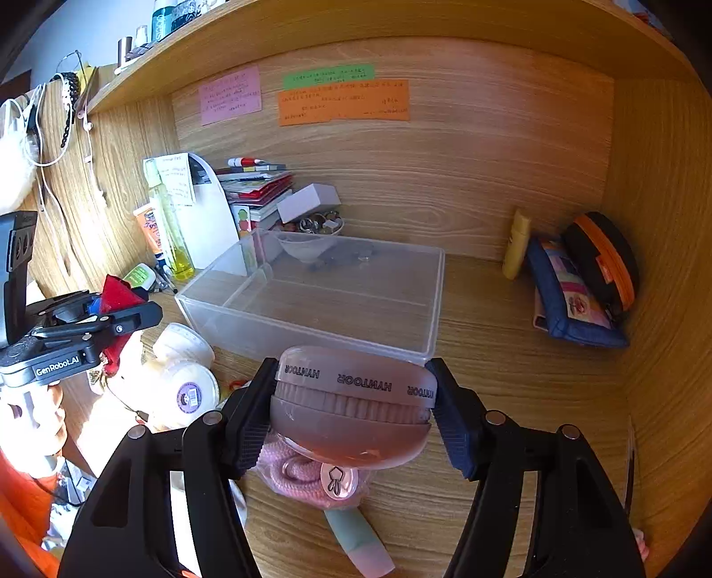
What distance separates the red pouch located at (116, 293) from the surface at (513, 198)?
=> 18.8in.
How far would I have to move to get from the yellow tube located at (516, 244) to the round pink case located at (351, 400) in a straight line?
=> 14.1in.
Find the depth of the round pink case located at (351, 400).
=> 2.9in.
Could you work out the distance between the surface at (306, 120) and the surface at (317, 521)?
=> 19.3in.
